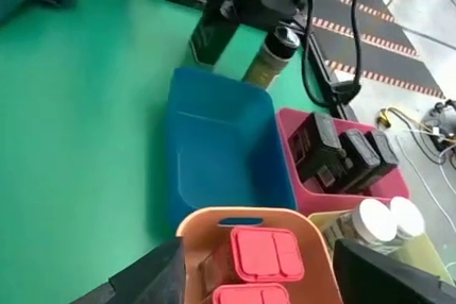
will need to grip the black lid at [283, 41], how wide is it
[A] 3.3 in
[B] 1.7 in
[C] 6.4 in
B
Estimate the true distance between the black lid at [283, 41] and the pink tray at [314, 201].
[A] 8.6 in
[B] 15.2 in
A
